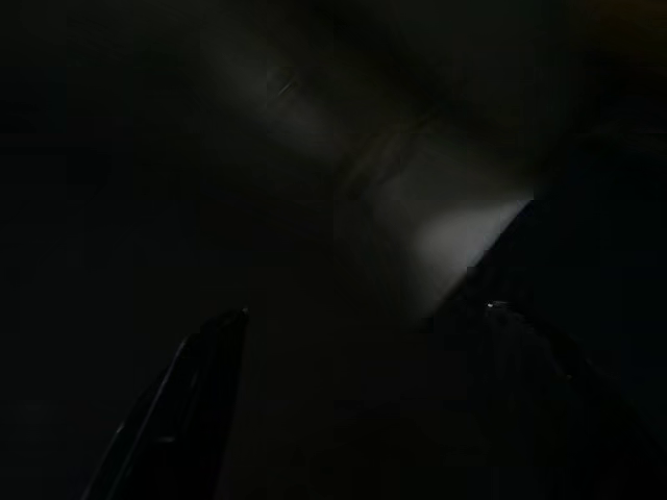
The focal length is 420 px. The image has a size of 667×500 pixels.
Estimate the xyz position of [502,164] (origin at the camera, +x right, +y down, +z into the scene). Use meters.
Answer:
(0.339, -0.162, 0.851)

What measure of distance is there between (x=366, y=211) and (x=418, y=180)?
4.82 inches

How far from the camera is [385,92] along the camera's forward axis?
0.824m

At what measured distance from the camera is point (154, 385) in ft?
0.253

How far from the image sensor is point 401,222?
0.867 m

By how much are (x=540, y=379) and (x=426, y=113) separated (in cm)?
81.1

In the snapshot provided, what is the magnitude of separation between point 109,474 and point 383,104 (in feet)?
2.736

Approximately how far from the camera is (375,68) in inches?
32.04

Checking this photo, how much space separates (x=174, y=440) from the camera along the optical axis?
0.223ft

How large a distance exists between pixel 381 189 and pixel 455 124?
0.193 metres

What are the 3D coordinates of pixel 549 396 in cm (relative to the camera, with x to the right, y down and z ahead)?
(4.1, 2.9, 8.1)

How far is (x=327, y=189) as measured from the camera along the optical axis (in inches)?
34.06

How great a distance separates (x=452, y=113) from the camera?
0.822m

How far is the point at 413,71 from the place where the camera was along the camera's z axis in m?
0.800

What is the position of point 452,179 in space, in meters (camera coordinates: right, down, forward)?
(0.237, -0.130, 0.849)

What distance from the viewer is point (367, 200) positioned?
86.9 cm
